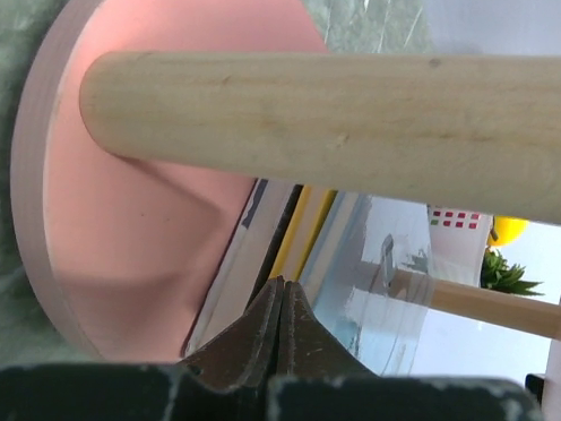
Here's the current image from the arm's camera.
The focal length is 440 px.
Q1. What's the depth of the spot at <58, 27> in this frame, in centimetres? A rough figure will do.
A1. about 13 centimetres

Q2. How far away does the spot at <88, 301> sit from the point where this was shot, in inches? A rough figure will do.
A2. about 5 inches

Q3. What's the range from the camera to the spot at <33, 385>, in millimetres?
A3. about 33 millimetres

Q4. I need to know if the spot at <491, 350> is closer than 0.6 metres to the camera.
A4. no

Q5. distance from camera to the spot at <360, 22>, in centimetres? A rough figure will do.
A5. about 34 centimetres

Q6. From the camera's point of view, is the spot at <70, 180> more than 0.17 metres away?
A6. no

